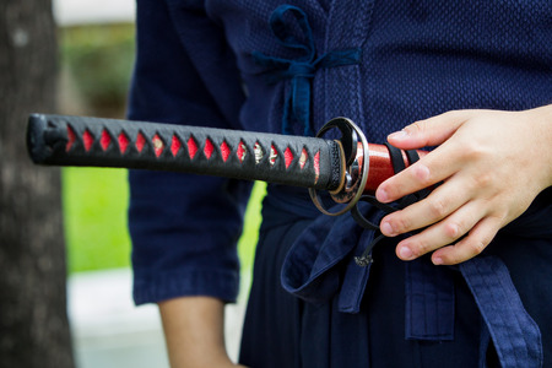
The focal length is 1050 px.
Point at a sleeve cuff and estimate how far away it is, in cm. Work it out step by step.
Location: (185, 285)
Edge pixels: (134, 287), (238, 282)
Apparent size = √((238 − 134)² + (287 − 282)²) = 104 px
Actual size ≈ 11.7 cm
Distance = focal length × actual size / apparent size = 1050 × 11.7 / 104 = 118.1 cm
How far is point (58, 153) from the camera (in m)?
0.81
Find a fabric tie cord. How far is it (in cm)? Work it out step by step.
Location: (298, 66)
Edge pixels: (295, 6), (306, 135)
Apparent size = √((306 − 295)² + (135 − 6)²) = 129 px
Actual size ≈ 12.5 cm
Distance = focal length × actual size / apparent size = 1050 × 12.5 / 129 = 101.7 cm
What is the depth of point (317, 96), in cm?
101.4
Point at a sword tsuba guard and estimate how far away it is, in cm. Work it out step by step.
Location: (347, 167)
Edge pixels: (339, 215), (351, 120)
Apparent size = √((351 − 339)² + (215 − 120)²) = 96 px
Actual size ≈ 8.0 cm
Distance = focal length × actual size / apparent size = 1050 × 8.0 / 96 = 87.5 cm
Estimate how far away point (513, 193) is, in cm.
88.6
